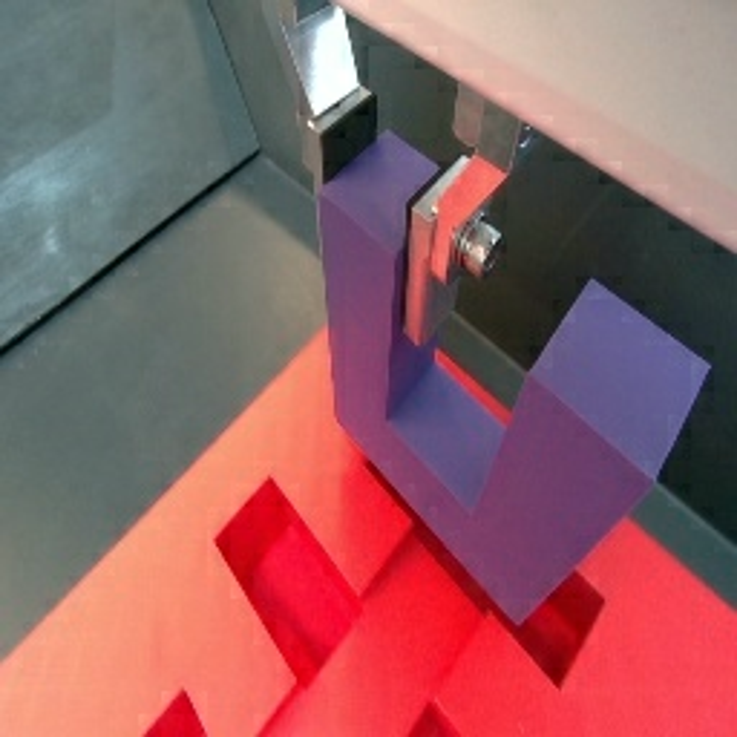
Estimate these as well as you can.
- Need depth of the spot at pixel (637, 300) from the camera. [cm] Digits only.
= 23.1
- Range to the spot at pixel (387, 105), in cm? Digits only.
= 30.2
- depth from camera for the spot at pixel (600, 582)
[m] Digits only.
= 0.180
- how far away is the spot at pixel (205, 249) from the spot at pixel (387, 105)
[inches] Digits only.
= 7.0
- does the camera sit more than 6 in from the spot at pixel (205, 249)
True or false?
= True.
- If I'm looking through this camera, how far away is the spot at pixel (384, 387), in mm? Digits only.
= 167
